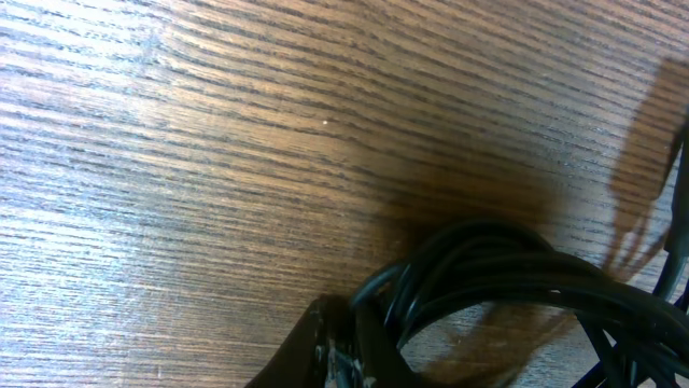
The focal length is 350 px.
Operator: What's the camera's distance to the spot at pixel (310, 50) (cm)?
Robot: 7.5
Operator: Is the spot at pixel (256, 125) less than 20cm out from the lens? Reply YES or NO.
Robot: YES.
Operator: depth from camera for the spot at pixel (596, 316)
In cm, please.
Robot: 8.8
Operator: What's the distance between the spot at pixel (388, 259) and the spot at pixel (297, 275) (cm)?
Robot: 2.5
Operator: Next, the distance between the spot at pixel (310, 50) and the spot at pixel (256, 125). In cm, please.
Robot: 2.0
